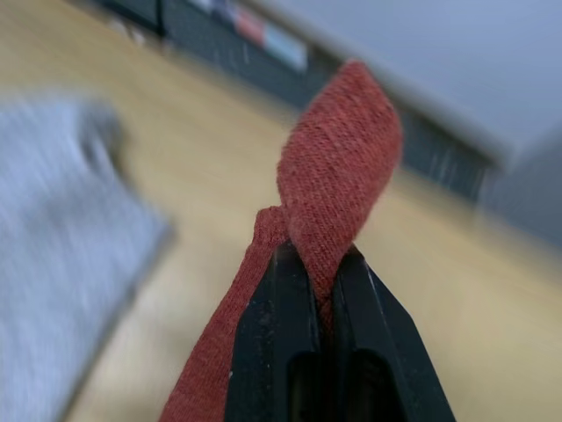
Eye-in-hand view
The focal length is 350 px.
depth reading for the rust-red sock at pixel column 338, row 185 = 70 mm
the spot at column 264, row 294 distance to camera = 69 mm
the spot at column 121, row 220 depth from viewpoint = 140 mm
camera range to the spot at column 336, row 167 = 70 mm
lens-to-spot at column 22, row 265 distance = 125 mm
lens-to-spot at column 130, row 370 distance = 122 mm
